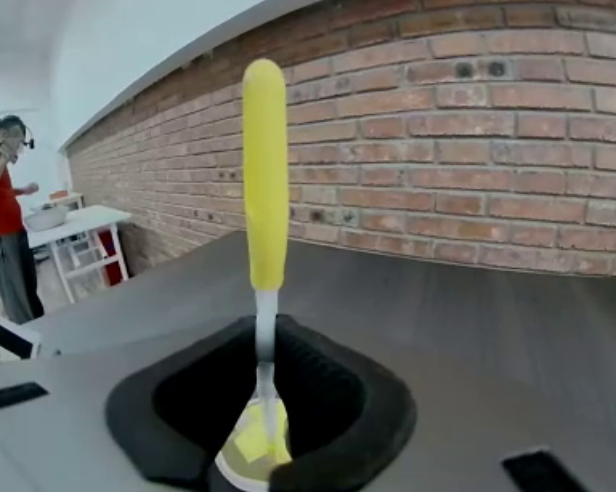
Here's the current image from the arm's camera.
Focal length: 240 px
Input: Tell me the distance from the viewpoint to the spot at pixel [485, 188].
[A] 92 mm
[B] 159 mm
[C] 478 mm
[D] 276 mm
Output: C
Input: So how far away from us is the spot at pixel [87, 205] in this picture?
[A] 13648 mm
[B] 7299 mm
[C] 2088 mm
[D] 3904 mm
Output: C
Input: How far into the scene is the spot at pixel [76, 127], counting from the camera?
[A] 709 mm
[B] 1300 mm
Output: B
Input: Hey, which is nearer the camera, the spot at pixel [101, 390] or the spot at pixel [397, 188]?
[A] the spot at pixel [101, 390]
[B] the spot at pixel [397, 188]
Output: A
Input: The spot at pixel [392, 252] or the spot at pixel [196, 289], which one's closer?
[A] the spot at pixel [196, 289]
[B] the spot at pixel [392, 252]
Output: A
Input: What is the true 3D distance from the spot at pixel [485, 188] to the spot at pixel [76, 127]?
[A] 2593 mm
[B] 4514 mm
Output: A
